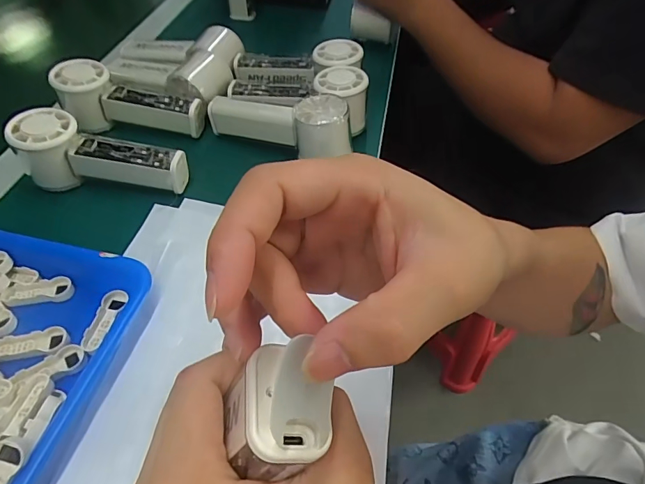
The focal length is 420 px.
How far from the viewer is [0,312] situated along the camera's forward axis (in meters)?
0.320

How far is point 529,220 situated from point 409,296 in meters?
0.541

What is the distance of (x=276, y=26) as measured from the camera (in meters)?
0.715

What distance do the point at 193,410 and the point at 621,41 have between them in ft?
1.562

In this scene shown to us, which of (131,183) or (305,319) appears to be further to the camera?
(131,183)

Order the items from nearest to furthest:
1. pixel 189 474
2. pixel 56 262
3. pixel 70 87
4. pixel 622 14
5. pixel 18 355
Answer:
pixel 189 474 → pixel 18 355 → pixel 56 262 → pixel 622 14 → pixel 70 87

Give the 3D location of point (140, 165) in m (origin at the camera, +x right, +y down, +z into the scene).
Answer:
(-0.168, -0.071, 0.392)

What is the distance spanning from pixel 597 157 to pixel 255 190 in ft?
1.628

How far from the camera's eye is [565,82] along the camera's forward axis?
0.430 metres

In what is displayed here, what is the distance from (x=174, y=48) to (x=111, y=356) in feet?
1.307

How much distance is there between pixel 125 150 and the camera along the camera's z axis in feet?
1.318

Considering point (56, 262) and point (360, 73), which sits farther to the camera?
point (360, 73)

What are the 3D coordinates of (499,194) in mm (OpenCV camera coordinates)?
(228, -60, 545)

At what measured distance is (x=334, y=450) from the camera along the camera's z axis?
0.149 m

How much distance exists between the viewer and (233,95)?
1.546 feet

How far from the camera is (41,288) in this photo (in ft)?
1.103

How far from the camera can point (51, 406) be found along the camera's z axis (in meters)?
0.262

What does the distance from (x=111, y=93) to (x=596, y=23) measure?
1.622ft

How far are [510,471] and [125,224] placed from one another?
447 millimetres

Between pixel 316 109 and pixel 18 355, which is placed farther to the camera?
pixel 316 109

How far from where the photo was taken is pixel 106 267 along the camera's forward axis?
331mm

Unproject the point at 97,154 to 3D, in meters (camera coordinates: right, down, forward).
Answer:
(-0.207, -0.081, 0.391)

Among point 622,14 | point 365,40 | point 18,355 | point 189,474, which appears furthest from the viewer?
point 365,40
